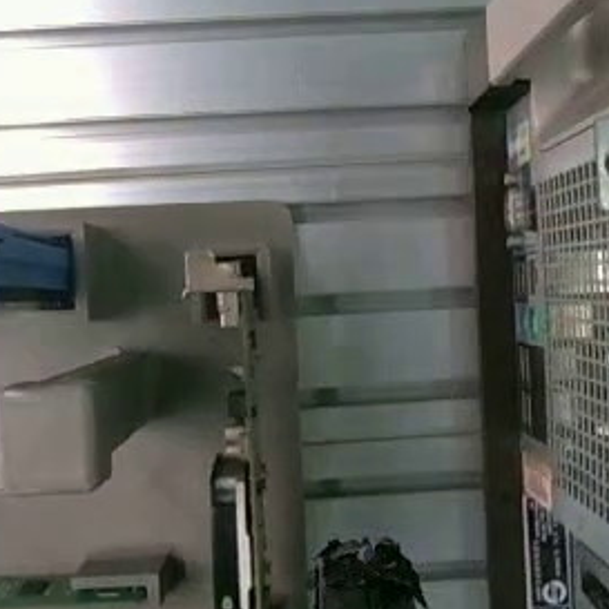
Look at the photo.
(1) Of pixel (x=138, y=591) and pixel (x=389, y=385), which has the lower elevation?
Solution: pixel (x=389, y=385)
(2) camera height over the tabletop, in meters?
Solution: 0.38 metres
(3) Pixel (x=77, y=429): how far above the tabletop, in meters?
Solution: 0.15 metres
